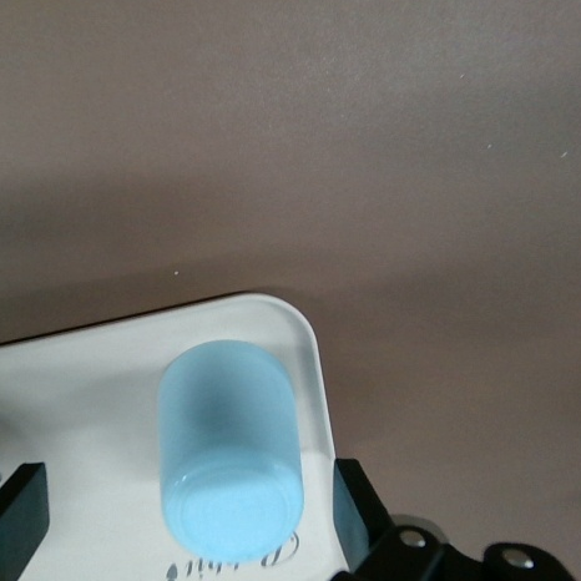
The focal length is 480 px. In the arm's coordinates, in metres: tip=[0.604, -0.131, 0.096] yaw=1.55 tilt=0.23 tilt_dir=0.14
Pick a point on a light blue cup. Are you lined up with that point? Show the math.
Light blue cup: at (230, 464)
Spot straight below the gripper: (195, 372)
Gap right in the picture ≈ 0.013 m
Gap up in the picture ≈ -0.011 m
Picture right, in the arm's axes = (cos(yaw), sin(yaw)) = (cos(1.55), sin(1.55)) = (0.021, 1.000)
Picture up, in the arm's axes = (-sin(yaw), cos(yaw)) = (-1.000, 0.021)
Move = gap right × picture right + gap up × picture up = 0.013 × (0.021, 1.000) + (-0.011) × (-1.000, 0.021) = (0.011, 0.013) m
Target = tip + move = (0.604, -0.131) + (0.011, 0.013) = (0.615, -0.118) m
Distance to move = √(0.011² + 0.013²) = 0.017 m
Lined up (within 0.02 m)? 0.017 < 0.02, so yes
